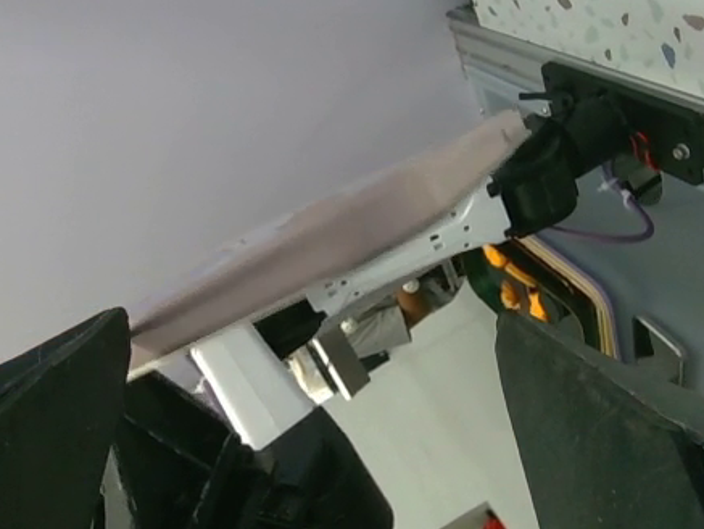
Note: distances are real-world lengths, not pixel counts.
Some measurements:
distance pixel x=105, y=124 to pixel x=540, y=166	48 cm
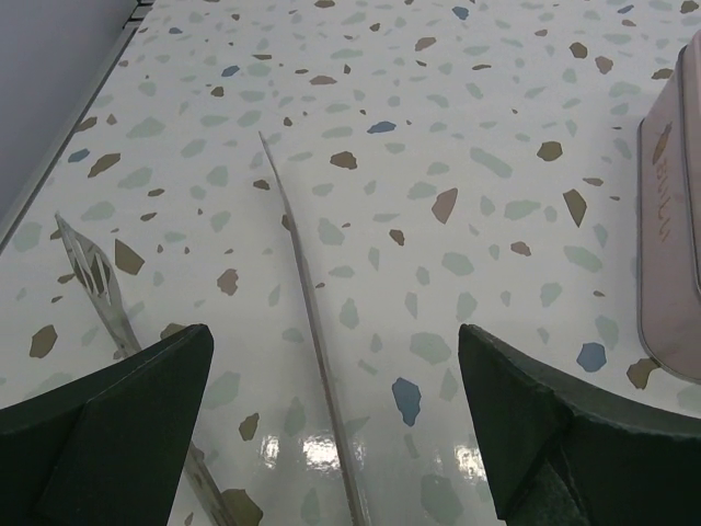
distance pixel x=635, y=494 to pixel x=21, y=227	34 cm
